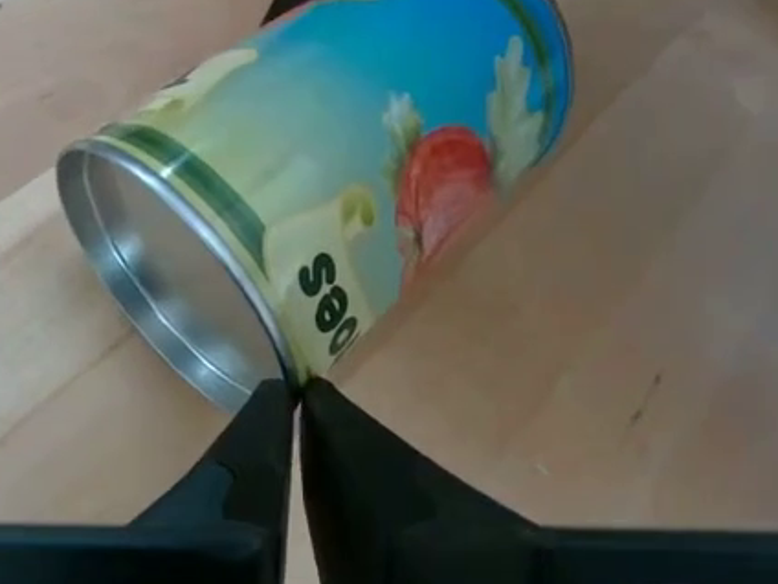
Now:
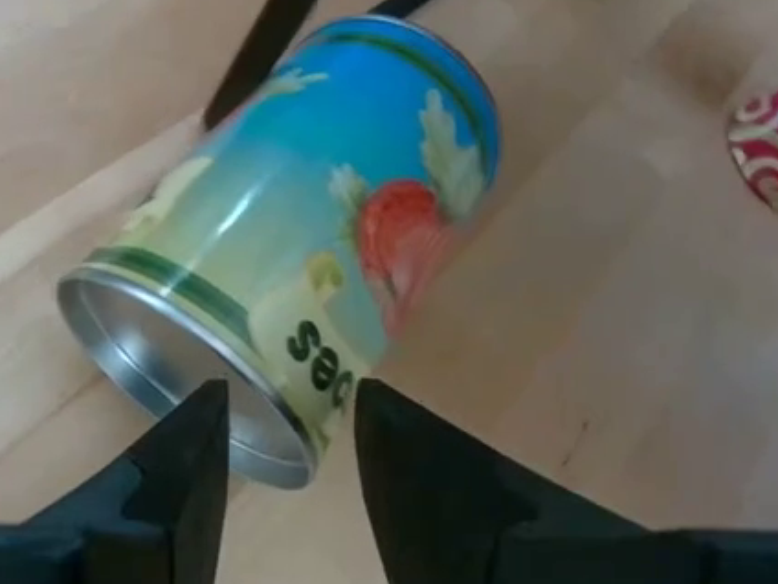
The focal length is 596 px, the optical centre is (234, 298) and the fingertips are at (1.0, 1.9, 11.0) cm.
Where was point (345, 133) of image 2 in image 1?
[412, 59]
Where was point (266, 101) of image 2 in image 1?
[332, 4]
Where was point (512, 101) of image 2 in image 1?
[584, 33]
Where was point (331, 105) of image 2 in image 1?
[403, 25]
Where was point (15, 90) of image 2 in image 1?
[54, 26]
